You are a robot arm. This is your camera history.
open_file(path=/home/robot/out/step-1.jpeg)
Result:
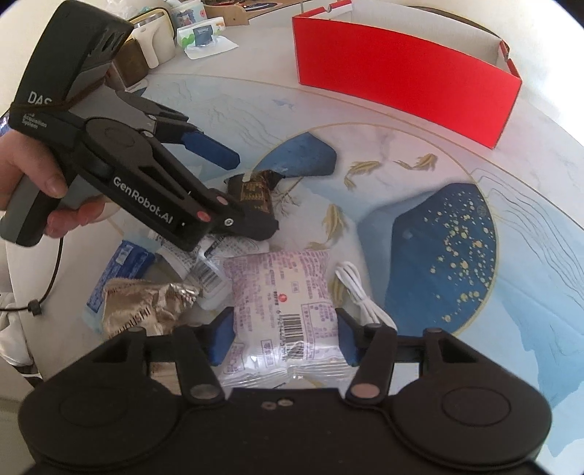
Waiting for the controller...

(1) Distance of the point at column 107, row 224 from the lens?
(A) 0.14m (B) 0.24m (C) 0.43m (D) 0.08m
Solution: B
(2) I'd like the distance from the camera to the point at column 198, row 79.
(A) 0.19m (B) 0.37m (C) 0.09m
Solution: B
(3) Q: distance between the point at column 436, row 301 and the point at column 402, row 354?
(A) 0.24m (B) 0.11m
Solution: B
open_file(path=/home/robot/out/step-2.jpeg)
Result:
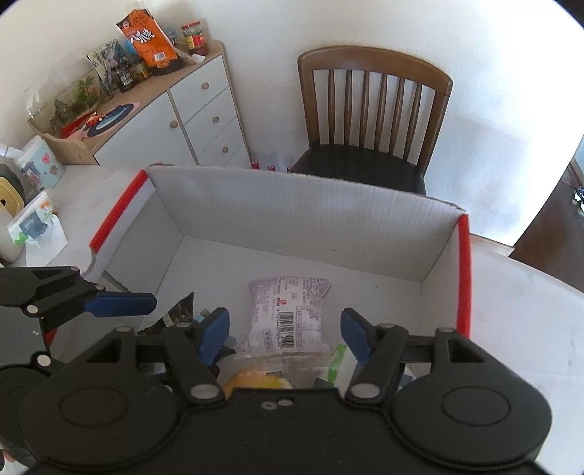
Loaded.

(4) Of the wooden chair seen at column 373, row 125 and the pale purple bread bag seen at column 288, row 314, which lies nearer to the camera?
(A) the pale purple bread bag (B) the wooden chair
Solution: A
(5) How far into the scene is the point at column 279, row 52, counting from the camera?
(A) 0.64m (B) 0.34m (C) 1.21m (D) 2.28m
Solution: A
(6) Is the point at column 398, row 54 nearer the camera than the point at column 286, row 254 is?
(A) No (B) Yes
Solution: A
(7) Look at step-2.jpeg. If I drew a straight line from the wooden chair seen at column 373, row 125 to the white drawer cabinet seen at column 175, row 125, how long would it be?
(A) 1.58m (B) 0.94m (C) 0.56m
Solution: C
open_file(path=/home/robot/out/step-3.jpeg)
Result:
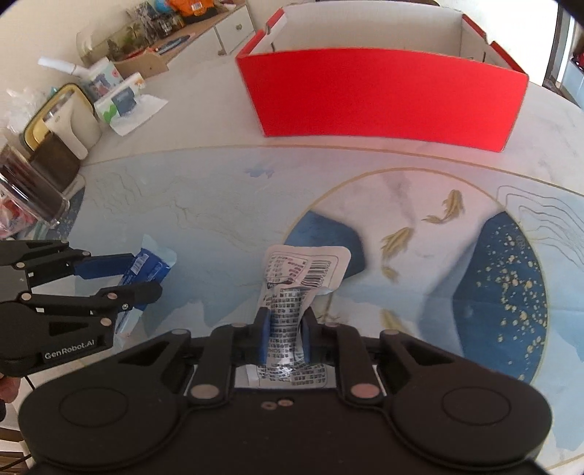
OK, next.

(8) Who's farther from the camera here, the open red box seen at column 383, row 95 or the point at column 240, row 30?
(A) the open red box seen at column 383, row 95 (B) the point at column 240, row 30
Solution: B
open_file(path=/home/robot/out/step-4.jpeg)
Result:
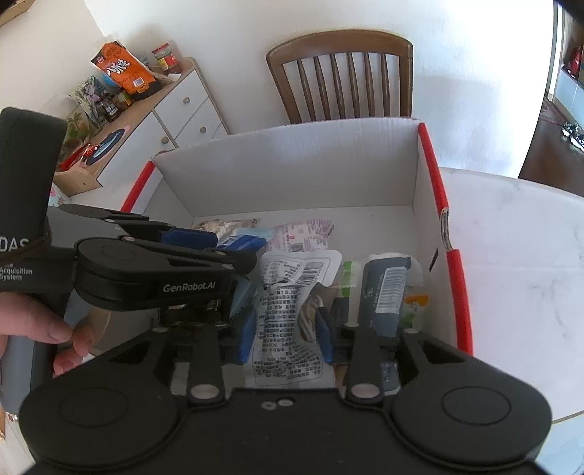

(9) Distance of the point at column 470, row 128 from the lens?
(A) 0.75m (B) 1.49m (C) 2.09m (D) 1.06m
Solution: A
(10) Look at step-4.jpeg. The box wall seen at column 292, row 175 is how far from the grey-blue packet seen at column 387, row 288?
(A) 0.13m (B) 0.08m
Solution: A
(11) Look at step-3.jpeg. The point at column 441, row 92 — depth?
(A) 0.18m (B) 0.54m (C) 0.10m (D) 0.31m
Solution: A
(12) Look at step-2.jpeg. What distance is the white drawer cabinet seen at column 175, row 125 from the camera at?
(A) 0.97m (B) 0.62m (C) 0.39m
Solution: B
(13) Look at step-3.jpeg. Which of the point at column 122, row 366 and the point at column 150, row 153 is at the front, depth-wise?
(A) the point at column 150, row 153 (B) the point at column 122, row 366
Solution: B
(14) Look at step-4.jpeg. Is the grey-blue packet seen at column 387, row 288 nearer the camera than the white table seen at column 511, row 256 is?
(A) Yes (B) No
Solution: A
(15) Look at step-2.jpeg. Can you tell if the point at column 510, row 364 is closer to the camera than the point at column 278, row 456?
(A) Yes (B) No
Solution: B
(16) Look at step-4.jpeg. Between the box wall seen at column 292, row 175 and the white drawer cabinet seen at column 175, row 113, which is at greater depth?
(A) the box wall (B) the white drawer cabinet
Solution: B
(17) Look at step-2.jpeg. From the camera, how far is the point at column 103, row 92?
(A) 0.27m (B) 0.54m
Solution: B
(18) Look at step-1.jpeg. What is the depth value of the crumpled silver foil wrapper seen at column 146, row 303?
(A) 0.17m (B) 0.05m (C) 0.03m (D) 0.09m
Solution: A
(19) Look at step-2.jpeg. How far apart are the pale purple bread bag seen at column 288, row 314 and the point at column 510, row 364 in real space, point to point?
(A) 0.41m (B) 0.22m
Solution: B
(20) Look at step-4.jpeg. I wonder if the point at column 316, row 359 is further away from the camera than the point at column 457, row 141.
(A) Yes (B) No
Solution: B
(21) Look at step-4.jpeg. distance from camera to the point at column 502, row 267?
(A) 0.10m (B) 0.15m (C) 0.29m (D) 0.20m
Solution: D
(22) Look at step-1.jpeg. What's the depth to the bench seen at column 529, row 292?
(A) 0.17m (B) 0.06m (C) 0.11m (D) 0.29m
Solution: A
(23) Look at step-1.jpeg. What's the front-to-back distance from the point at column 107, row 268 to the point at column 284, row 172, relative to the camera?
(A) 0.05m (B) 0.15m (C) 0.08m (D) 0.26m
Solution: A
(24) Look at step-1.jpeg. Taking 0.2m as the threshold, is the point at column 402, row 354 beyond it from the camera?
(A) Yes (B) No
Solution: B
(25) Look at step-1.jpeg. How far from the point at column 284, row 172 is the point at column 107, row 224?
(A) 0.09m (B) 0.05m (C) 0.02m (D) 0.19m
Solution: D
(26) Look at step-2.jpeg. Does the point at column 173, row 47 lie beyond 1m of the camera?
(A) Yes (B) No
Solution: B
